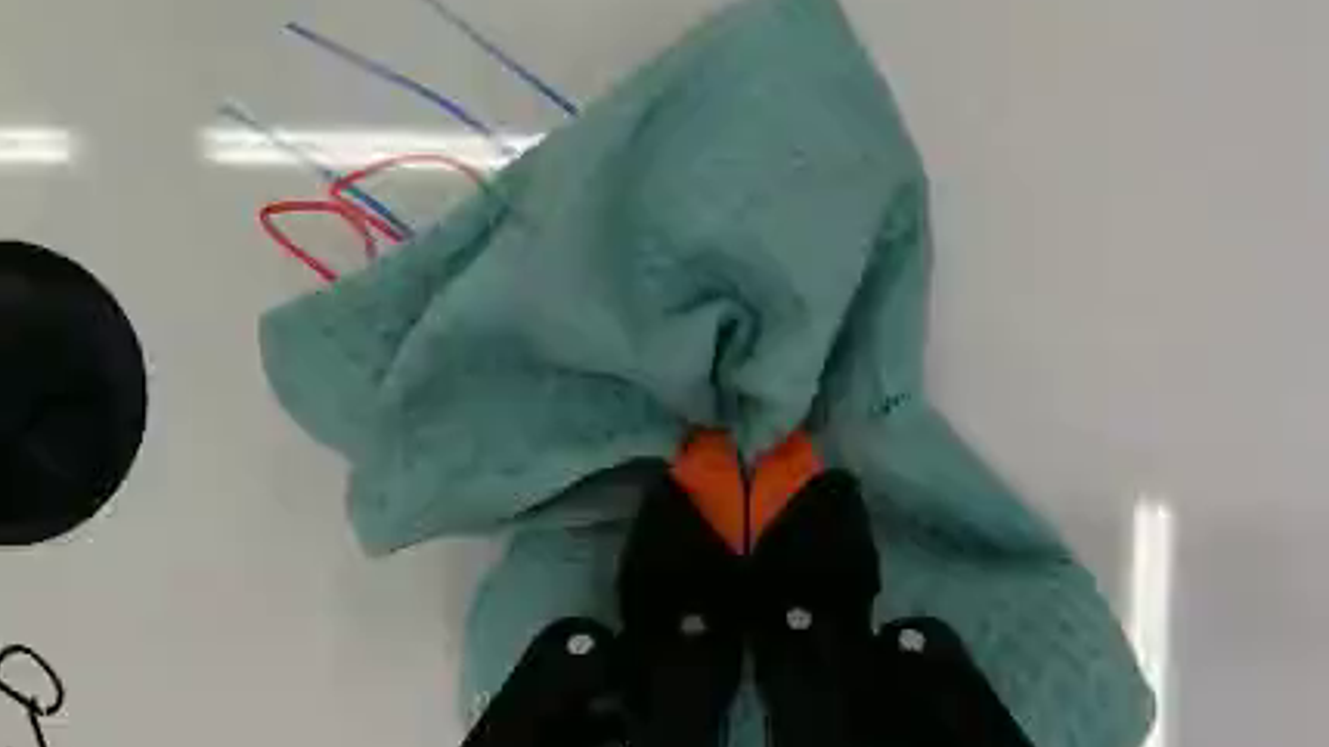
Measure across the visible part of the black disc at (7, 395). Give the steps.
True span ~ 9.1 cm
Edge pixels: (7, 240), (7, 543)
Apparent span = 543 - 240 = 303 px
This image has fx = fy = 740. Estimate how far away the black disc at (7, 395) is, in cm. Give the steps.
Distance = focal length * true span / apparent span = 740 * 9.1 / 303 = 22.2 cm
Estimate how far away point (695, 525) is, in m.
0.144
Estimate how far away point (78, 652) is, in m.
0.221
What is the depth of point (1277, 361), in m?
0.211
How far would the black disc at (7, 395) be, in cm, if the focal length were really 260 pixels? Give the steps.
Distance = focal length * true span / apparent span = 260 * 9.1 / 303 = 7.8 cm
